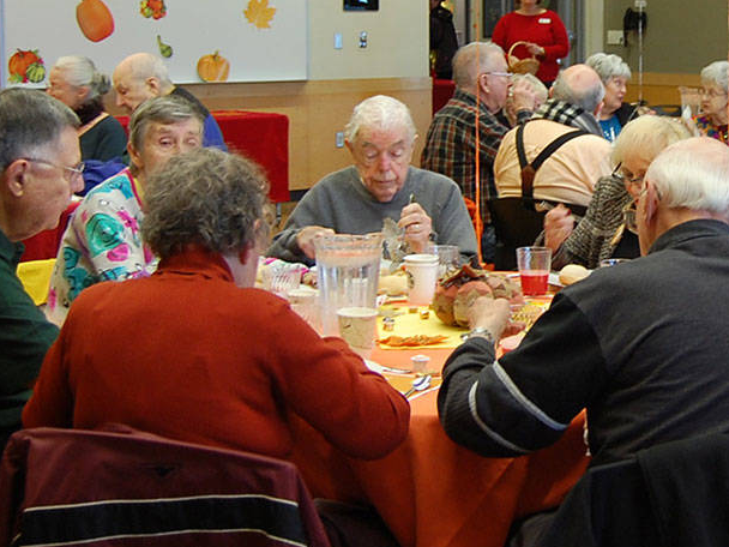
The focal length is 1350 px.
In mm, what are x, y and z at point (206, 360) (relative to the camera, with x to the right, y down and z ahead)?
(-238, 130, 2087)

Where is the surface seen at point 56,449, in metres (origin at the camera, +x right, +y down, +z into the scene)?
(-0.43, 0.25, 1.96)

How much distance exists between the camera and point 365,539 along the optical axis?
8.15 ft

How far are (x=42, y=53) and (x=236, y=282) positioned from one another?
7384mm

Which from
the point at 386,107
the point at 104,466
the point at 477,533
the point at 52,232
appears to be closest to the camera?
the point at 104,466

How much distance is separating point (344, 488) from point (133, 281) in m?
0.62

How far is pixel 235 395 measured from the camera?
2107 millimetres

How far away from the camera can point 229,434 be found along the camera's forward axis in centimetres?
210

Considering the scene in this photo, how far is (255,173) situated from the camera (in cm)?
241

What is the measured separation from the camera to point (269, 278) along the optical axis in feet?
10.8

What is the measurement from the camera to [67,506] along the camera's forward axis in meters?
1.96

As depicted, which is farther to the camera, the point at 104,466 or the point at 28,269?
the point at 28,269

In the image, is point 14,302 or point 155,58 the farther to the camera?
point 155,58

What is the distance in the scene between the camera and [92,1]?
947 cm

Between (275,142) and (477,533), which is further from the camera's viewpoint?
(275,142)

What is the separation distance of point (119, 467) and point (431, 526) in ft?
2.26

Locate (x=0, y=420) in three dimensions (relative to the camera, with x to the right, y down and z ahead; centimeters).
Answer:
(-72, 29, 276)

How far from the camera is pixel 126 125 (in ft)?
21.7

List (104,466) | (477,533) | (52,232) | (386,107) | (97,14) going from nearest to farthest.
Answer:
(104,466)
(477,533)
(386,107)
(52,232)
(97,14)

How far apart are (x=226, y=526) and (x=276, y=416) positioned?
0.25m

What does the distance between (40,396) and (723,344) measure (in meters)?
1.11

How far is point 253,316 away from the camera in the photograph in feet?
6.95

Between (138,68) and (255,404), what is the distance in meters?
4.03
